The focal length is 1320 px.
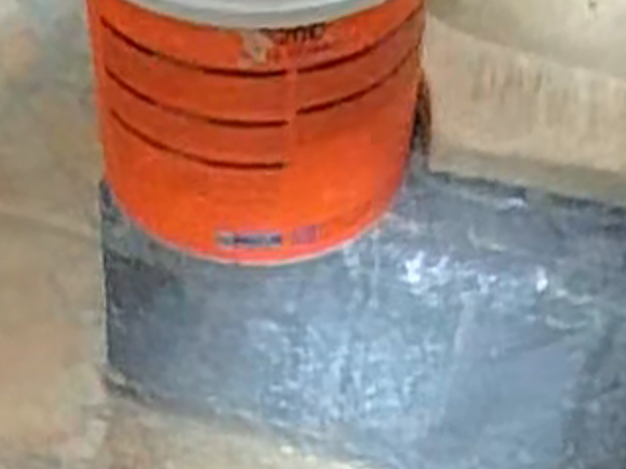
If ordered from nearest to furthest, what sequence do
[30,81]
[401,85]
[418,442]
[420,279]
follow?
[401,85] < [420,279] < [418,442] < [30,81]

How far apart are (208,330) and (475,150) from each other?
199 millimetres

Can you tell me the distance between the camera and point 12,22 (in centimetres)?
116.5

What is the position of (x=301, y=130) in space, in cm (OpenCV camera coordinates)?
(-0.6, -5.1, 64.9)

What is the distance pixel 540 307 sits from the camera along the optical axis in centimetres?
72.8

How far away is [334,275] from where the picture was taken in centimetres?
74.7

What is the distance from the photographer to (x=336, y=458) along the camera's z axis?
0.857 metres

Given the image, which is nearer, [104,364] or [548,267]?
[548,267]

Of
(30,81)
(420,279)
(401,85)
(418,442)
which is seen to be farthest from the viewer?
(30,81)

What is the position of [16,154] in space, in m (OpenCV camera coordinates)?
(-0.238, -0.064, 1.044)

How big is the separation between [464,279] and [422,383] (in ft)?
0.287

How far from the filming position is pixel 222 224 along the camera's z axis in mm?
718

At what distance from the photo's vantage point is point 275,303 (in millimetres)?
774

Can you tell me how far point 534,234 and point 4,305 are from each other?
1.295 feet

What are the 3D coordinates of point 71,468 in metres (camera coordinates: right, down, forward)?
(-0.155, 0.150, 0.841)

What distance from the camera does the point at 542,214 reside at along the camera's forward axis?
0.744 meters

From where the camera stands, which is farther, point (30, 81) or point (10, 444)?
point (30, 81)

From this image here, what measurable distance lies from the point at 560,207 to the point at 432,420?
0.161 metres

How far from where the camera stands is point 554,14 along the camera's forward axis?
3.171ft

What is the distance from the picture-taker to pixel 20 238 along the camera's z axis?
3.245 feet

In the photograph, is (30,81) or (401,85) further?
(30,81)

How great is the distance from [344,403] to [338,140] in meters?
0.217

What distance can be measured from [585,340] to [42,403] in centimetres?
36.0
